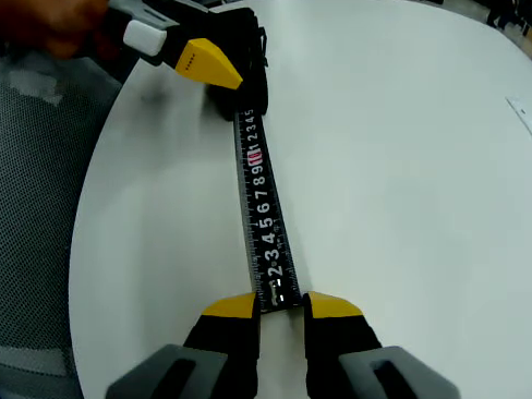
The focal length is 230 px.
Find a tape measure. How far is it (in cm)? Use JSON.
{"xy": [271, 265], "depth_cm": 12.4}
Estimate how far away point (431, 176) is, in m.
0.16
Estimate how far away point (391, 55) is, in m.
0.25
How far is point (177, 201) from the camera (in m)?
0.16
